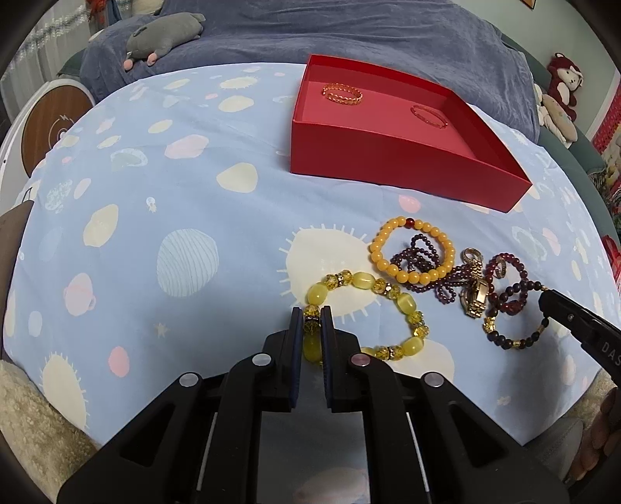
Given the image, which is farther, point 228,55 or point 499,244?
point 228,55

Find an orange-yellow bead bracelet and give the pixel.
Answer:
(411, 248)

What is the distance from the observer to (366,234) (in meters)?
0.16

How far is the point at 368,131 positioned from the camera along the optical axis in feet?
0.48

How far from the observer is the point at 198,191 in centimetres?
16.8

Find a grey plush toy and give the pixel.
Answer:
(163,37)

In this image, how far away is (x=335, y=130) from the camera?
0.15 meters

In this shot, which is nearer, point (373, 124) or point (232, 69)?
point (373, 124)

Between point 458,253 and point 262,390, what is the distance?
169 mm

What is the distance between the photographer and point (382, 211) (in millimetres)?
173

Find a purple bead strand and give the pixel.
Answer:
[427, 287]

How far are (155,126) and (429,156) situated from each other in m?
0.30

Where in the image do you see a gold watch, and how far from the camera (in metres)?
(475,294), 0.135 metres

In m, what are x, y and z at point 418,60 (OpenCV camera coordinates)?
(0.484, -0.861, 0.730)

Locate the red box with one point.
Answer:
(388, 154)

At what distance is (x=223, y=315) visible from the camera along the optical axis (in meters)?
0.12

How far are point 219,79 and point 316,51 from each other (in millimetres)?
560

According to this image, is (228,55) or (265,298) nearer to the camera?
(265,298)

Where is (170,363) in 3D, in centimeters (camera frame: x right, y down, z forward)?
(-7.8, 6.2, 10.6)

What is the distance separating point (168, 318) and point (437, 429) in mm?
139

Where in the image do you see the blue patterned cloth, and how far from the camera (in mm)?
(174,193), 165 mm

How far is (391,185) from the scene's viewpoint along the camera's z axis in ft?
0.62

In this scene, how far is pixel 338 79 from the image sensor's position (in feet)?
0.97
